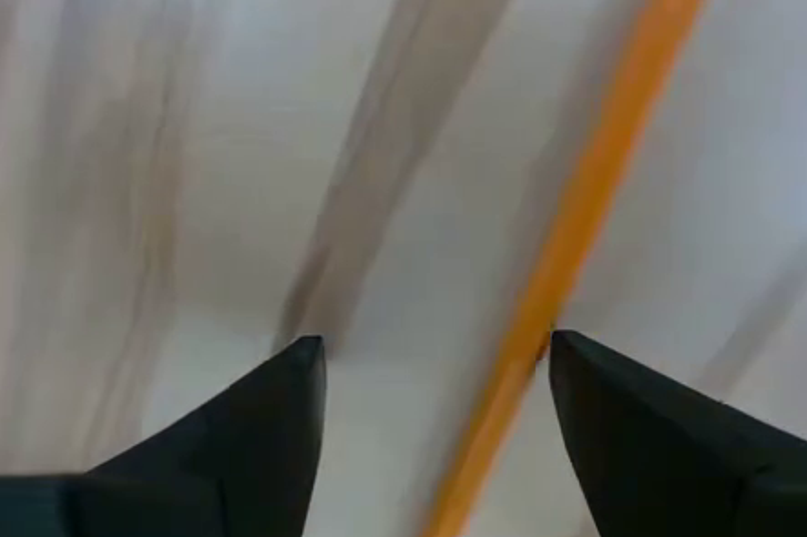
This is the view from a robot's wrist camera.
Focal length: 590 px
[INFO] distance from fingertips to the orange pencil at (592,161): 5cm
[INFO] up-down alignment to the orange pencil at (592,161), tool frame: 4cm up
